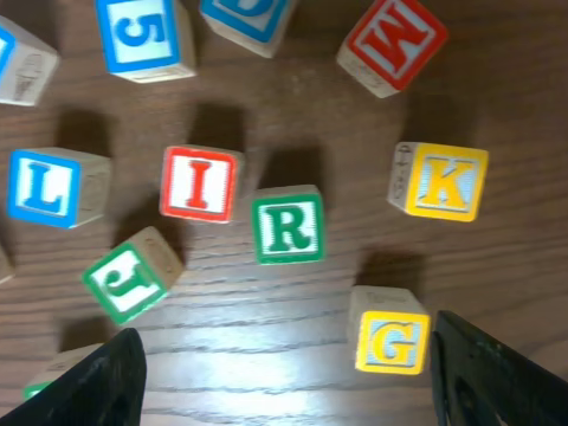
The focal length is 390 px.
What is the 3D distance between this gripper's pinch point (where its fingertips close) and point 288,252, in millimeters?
73

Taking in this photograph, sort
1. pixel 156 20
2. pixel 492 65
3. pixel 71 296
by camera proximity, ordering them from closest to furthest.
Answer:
pixel 156 20 < pixel 492 65 < pixel 71 296

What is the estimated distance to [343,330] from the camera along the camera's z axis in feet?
0.68

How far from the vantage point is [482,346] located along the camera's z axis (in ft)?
0.24

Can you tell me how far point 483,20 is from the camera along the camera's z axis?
0.18 meters

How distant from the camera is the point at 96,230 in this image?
0.20 m

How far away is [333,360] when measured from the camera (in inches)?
8.23

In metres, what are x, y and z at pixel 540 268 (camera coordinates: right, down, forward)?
(0.132, 0.028, 0.198)

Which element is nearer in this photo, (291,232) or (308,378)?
(291,232)

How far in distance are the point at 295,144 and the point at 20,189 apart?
12.4cm

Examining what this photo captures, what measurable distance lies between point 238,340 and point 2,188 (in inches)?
5.73

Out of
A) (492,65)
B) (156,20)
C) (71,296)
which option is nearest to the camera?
(156,20)

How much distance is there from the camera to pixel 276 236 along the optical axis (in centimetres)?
16.5

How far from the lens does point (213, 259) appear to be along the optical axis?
199mm

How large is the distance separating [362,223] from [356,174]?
0.03m

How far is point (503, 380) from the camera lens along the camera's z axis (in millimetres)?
67

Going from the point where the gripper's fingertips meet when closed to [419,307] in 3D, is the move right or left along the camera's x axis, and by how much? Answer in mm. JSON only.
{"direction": "right", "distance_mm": 64}

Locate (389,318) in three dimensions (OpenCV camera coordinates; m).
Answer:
(0.047, 0.047, 0.171)

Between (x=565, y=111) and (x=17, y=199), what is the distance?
25.4 cm

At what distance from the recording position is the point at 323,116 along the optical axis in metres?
0.18

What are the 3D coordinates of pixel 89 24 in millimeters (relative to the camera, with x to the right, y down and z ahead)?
(-92, -89, 178)

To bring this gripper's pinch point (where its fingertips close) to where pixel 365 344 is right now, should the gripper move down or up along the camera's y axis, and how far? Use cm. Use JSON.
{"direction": "down", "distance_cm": 2.5}

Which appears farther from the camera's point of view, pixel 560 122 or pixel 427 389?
pixel 427 389

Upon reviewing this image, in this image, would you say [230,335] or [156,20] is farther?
[230,335]

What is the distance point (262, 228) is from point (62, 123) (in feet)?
0.38

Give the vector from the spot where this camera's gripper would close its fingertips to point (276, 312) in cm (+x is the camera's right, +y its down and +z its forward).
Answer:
(-0.2, 1.9, 10.9)

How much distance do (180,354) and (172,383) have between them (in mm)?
19
